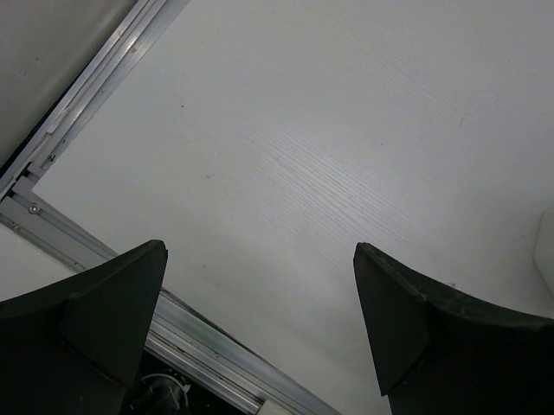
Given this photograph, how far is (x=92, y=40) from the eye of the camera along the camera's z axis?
17.39 inches

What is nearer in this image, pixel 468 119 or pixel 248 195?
pixel 248 195

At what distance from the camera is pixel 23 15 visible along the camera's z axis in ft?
1.14

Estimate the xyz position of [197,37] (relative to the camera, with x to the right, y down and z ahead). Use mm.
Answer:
(-91, -217, 422)

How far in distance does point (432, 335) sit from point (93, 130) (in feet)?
1.40

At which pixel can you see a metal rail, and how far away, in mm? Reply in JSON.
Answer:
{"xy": [78, 233], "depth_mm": 393}

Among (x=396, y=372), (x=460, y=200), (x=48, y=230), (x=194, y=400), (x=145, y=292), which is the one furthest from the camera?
(x=460, y=200)

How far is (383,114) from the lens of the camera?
0.43m

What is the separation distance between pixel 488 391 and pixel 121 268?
100mm

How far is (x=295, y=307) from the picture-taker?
395mm

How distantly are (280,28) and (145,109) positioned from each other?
0.653 ft

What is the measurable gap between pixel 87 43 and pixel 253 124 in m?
0.25

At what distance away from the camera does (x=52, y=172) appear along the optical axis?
0.39 metres

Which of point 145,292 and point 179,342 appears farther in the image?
point 179,342

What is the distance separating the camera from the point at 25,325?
2.60 inches

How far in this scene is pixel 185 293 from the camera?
388 millimetres

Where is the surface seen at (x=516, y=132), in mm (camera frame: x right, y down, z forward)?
(320, -102, 438)

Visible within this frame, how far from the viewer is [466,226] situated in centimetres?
41.9
